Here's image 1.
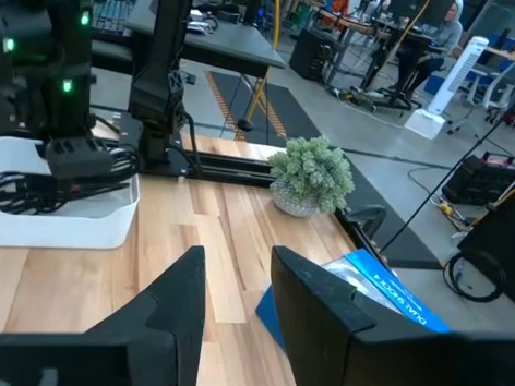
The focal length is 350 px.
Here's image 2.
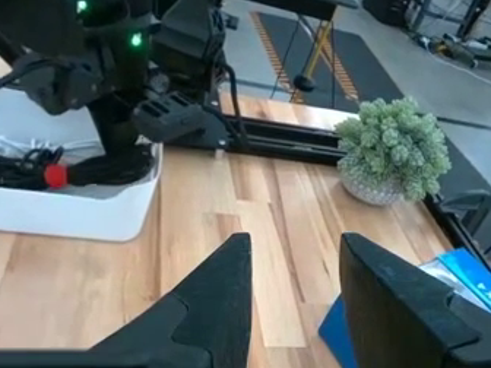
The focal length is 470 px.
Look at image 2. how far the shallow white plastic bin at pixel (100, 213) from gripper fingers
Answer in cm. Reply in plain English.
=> The shallow white plastic bin at pixel (100, 213) sits 38 cm from the gripper's fingertips.
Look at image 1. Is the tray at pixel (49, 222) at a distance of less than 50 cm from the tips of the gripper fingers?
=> yes
